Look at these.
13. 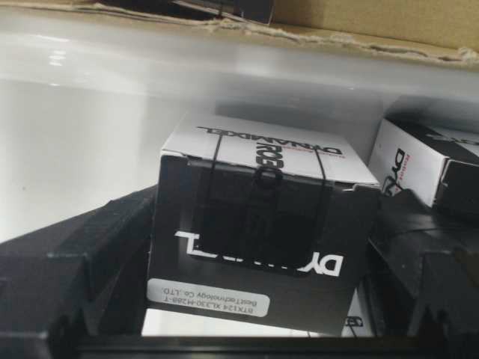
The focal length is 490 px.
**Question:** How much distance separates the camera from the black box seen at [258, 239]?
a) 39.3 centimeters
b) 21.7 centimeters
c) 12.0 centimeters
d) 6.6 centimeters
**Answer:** c

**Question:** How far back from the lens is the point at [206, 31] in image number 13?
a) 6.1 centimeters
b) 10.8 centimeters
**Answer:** b

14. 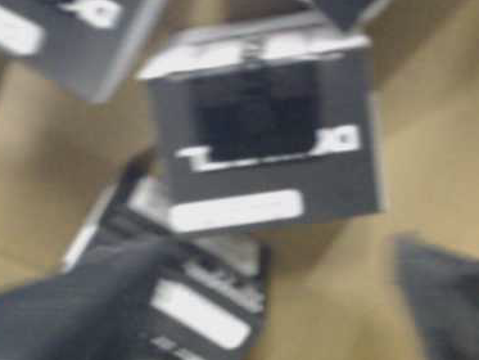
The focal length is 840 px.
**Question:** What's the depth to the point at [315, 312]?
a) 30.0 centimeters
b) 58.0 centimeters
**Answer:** a

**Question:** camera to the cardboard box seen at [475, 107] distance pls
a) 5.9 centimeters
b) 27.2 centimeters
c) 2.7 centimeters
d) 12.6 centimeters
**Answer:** b

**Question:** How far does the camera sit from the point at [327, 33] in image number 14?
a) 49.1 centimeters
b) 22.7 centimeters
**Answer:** b

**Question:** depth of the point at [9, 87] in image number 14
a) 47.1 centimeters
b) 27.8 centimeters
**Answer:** b

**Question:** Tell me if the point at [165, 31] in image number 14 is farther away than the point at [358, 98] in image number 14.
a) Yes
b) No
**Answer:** a

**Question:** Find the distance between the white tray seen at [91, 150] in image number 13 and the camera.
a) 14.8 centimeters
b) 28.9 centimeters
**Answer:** a

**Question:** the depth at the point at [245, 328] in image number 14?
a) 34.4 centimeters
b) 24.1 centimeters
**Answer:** b

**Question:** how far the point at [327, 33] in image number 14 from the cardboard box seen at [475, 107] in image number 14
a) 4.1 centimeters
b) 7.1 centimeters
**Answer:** b

